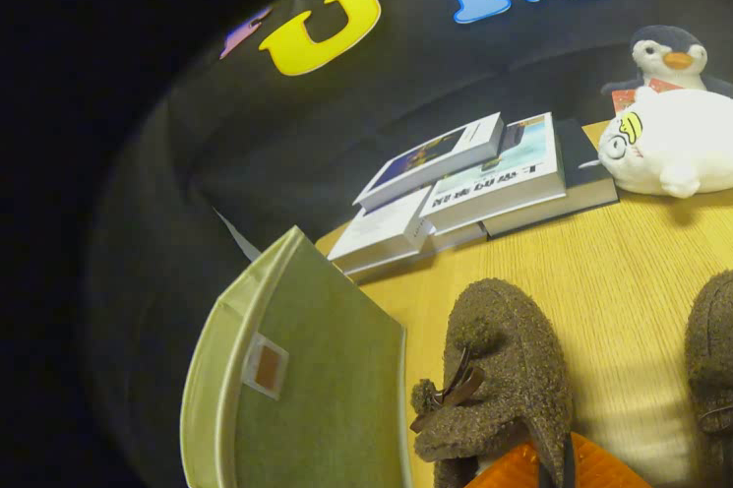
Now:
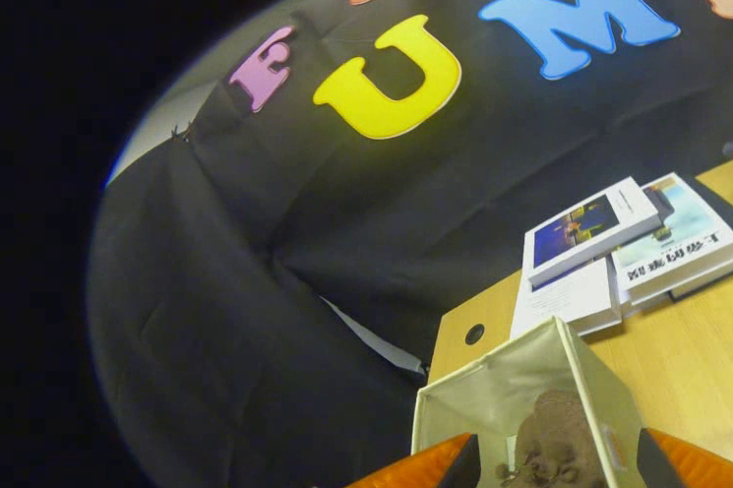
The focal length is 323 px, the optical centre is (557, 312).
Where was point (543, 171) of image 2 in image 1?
[430, 105]
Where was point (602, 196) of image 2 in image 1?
[463, 128]
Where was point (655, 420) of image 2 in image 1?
[416, 368]
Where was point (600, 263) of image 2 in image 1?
[424, 190]
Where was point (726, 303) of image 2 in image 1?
[535, 246]
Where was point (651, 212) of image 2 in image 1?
[485, 140]
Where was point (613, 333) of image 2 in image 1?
[417, 266]
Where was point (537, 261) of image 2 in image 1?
[374, 185]
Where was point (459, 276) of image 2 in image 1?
[338, 206]
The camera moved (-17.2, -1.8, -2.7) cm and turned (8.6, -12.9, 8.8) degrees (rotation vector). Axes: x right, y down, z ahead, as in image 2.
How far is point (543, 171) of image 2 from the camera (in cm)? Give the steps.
Same point in image 1: (430, 105)
Lens distortion: too large to triangulate
Depth ≈ 63.9 cm
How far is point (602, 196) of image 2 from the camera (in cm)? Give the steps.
Same point in image 1: (463, 128)
Lens distortion: too large to triangulate
Depth ≈ 53.5 cm
